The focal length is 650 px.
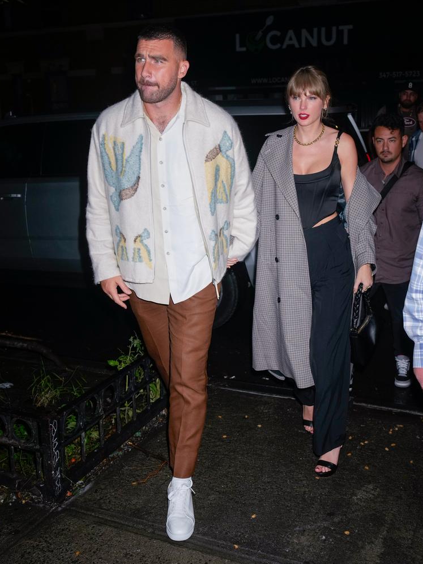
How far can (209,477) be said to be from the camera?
11.6ft

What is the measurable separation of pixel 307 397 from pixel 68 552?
1.65m

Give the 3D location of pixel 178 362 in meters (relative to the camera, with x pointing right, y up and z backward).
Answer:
(-0.16, -0.38, -3.07)

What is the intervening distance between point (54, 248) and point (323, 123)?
12.1 ft

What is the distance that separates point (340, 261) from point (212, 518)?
4.93 ft

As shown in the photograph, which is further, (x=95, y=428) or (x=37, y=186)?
(x=37, y=186)

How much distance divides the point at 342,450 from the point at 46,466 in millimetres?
1677

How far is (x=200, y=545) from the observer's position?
9.70ft

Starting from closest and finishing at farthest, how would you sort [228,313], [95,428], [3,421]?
[3,421]
[95,428]
[228,313]

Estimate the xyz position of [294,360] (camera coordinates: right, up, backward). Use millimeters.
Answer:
(467, -443, -3655)

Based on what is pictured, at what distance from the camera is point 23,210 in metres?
6.62

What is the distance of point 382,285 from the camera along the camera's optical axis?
15.9 ft

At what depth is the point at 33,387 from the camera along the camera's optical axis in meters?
4.60

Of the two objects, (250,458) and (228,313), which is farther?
(228,313)

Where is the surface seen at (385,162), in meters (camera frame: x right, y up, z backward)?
(1.24, 0.86, -4.65)

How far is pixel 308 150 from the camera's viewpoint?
3561 mm

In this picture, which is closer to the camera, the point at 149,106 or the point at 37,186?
the point at 149,106

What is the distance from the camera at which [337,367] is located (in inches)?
142

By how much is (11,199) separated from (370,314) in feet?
14.1

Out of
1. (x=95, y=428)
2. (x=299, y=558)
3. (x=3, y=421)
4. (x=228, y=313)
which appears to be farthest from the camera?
(x=228, y=313)

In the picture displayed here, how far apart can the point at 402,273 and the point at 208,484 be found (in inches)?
86.7

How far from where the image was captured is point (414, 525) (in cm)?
306

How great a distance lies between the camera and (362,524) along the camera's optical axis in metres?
3.08
